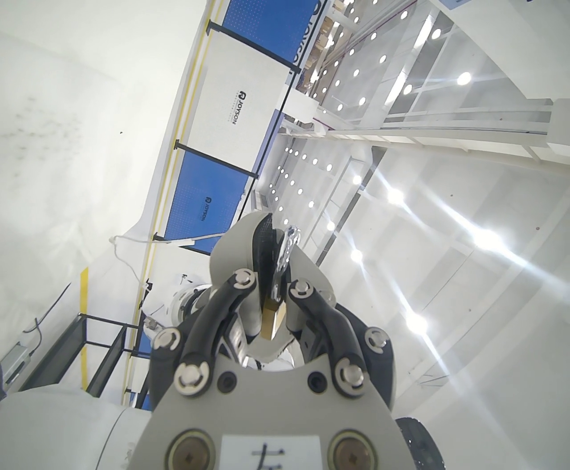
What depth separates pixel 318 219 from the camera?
772.0cm

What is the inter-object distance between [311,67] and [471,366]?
1048.2cm

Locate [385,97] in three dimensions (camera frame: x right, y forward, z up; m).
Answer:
(3.014, 5.712, 3.805)

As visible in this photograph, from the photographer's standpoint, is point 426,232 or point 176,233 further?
point 426,232

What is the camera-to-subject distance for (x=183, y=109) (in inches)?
105.19

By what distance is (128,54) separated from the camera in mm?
277

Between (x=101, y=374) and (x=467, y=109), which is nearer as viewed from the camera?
(x=101, y=374)

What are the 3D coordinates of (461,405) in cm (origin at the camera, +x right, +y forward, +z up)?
(329.3, 344.2, -304.7)

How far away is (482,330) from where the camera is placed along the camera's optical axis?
11.266 feet

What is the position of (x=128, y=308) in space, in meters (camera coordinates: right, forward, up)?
(-2.389, 3.321, -1.179)

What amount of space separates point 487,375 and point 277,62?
5.77m

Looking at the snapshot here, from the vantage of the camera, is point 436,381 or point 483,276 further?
point 436,381

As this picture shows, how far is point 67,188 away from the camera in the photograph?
26.8cm

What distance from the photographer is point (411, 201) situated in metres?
4.94

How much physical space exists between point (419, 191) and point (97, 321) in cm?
612.4

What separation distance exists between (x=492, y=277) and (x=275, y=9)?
202.85 inches

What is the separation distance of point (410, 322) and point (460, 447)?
2280 mm

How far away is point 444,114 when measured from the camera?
14.521 ft

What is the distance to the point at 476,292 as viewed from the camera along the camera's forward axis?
361.0 cm

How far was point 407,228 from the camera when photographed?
4911 millimetres

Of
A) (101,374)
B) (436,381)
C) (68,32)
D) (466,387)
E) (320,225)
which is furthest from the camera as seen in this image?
(320,225)

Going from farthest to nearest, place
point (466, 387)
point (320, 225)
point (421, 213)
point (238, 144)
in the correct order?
1. point (320, 225)
2. point (421, 213)
3. point (466, 387)
4. point (238, 144)

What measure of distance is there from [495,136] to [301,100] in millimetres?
5184
